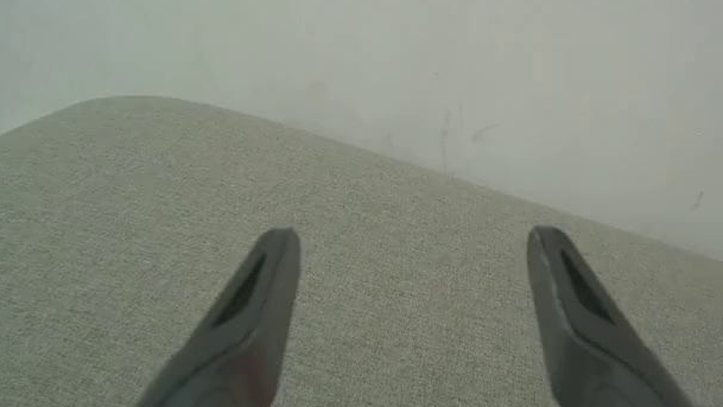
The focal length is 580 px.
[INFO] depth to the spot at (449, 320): 0.298 m
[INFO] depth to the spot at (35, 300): 0.285 m
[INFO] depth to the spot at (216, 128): 0.475 m
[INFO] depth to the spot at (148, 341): 0.269 m
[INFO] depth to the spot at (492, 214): 0.405 m
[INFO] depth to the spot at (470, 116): 0.577 m
